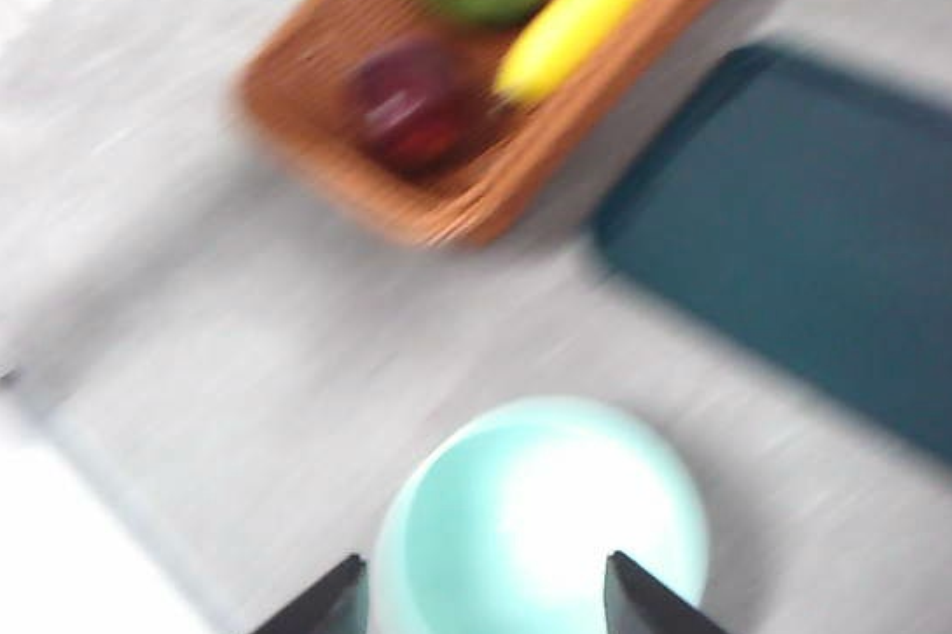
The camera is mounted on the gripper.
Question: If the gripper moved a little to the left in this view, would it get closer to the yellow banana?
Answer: No

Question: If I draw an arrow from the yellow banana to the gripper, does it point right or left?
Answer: Left

